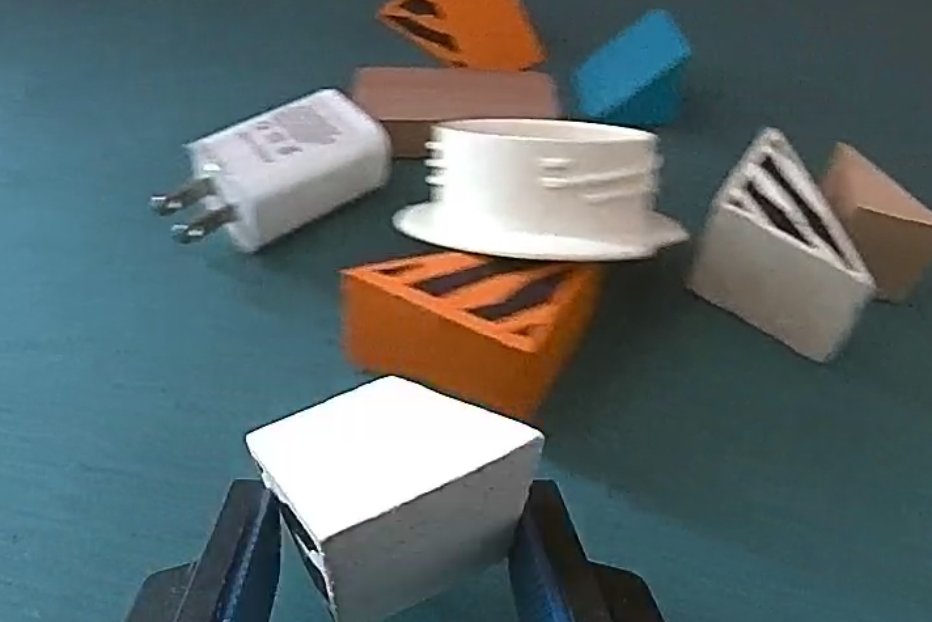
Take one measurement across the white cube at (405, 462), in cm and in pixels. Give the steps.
True span ≈ 3.0 cm
Endpoints: (366, 385), (463, 576)
Span in pixels = √((463 − 366)² + (576 − 385)²) = 214 px
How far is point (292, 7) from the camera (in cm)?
29.5
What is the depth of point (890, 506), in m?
0.151
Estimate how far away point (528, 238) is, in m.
0.161
